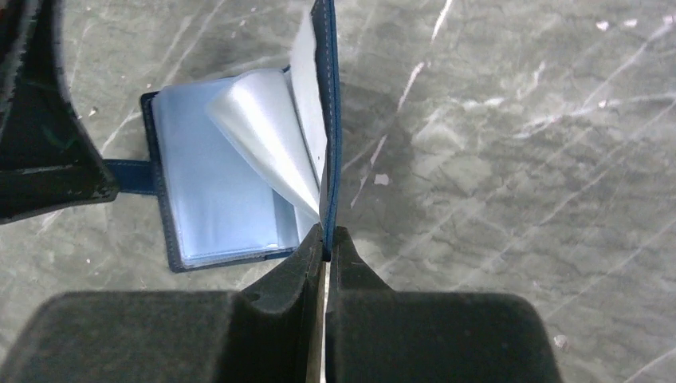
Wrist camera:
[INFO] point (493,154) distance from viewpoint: 166 mm.
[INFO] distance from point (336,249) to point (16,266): 281 mm.
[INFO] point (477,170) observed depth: 168 mm.
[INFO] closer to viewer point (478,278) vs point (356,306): Point (356,306).
